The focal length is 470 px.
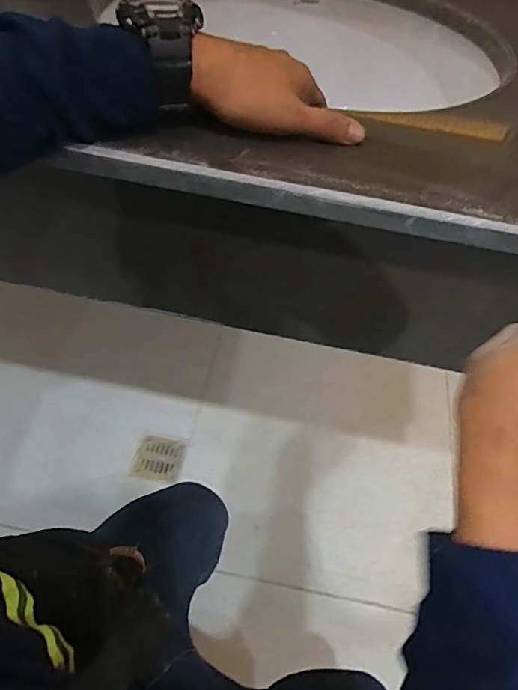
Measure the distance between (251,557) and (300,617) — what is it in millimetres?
140

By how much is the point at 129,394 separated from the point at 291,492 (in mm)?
443

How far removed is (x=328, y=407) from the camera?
114.8cm

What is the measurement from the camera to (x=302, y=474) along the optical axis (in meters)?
1.062

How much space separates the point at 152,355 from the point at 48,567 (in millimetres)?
769

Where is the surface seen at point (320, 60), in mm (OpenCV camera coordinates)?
(88, -409, 680)

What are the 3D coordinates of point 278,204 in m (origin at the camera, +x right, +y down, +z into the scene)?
(0.014, -0.102, 0.342)

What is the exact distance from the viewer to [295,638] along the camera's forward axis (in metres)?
0.863

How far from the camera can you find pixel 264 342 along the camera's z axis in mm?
1181

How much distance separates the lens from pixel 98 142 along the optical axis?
0.335 metres

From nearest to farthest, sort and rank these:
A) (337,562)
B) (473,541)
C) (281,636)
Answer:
1. (473,541)
2. (281,636)
3. (337,562)

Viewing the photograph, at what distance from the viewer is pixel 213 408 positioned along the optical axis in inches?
44.41

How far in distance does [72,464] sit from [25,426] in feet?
0.442

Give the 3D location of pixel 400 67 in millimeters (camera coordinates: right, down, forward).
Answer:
(195, -382, 650)

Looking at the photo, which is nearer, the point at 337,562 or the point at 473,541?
the point at 473,541

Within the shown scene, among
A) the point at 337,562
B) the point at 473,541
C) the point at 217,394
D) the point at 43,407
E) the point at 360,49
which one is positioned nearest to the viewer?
the point at 473,541

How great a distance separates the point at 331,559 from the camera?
0.961 m

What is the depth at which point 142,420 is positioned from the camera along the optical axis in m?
1.086

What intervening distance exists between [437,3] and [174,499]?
0.778m

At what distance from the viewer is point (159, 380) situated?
120.2cm

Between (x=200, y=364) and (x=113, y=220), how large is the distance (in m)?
0.825

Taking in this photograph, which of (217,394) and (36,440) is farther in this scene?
(217,394)

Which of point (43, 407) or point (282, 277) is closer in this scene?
point (282, 277)
